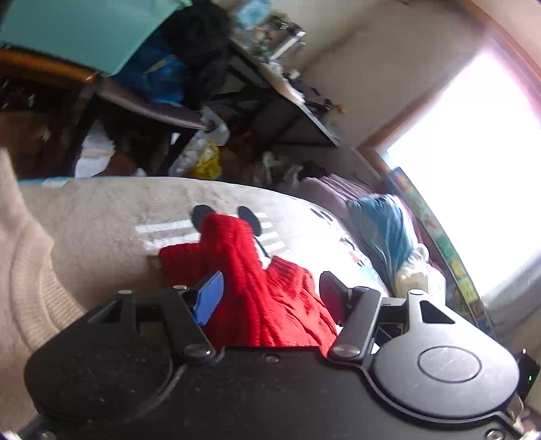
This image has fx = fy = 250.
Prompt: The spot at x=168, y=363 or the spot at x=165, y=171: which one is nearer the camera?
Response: the spot at x=168, y=363

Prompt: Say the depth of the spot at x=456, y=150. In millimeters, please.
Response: 1338 millimeters

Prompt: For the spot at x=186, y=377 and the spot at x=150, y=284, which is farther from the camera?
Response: the spot at x=150, y=284

